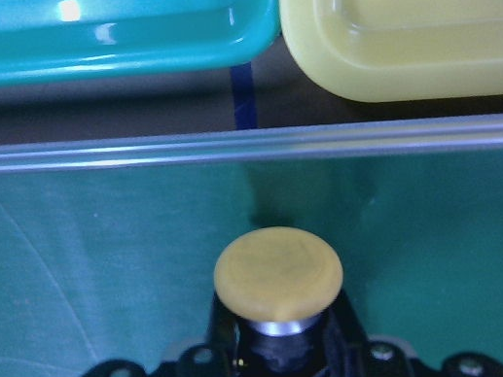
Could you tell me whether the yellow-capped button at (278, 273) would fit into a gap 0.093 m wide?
Yes.
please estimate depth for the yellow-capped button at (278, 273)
I'd say 0.136 m.
